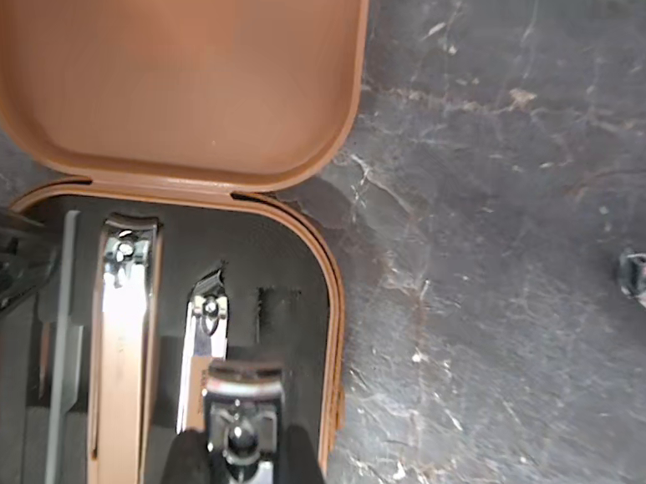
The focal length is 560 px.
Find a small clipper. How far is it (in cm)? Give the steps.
Location: (129, 246)
Endpoints: (91, 371), (154, 374)
Size in the image = sqrt((154 - 91)**2 + (374 - 371)**2) = 63 px
Actual size ~ 2.0 cm
Depth = focal length * actual size / size in the image = 560 * 2.0 / 63 = 17.8 cm
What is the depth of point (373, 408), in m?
0.173
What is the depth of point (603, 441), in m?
0.165
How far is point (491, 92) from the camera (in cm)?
17.3
